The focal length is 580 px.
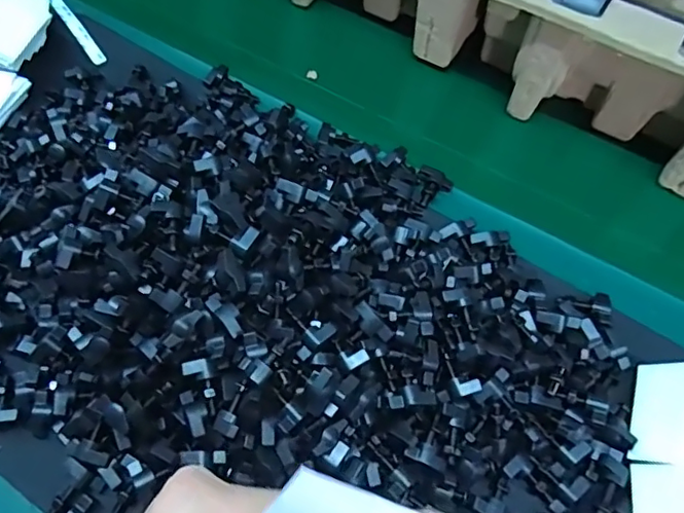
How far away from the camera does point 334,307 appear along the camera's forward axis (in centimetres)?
33.3

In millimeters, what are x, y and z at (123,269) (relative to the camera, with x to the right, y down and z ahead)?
(-123, 7, 319)

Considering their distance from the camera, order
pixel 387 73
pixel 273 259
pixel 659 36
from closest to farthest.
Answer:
pixel 273 259
pixel 659 36
pixel 387 73

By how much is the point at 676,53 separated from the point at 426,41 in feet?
0.59

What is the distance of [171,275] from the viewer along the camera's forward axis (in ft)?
1.07

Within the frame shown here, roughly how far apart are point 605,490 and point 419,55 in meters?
0.35

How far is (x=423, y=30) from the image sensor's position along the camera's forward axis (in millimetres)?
476

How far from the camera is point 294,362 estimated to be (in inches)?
13.01

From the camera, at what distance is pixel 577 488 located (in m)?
0.33

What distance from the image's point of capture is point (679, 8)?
0.44 m

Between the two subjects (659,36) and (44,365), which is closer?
(44,365)

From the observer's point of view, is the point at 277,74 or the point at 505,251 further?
the point at 277,74

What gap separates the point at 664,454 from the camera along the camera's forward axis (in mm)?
336

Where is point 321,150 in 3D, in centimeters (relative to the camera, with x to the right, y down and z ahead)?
(-1.6, -7.7, 42.6)

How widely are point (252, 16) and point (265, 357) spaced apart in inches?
15.15

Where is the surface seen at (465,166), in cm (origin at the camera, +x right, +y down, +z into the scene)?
(11.1, -8.2, 54.4)

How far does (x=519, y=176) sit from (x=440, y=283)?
0.710 feet

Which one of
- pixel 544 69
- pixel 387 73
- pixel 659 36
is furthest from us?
pixel 387 73

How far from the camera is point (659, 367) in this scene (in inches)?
14.21

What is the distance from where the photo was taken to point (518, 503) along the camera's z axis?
1.103 ft

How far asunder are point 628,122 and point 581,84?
46mm

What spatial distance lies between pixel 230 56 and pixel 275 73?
0.05 metres

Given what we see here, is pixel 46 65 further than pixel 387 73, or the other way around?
pixel 387 73
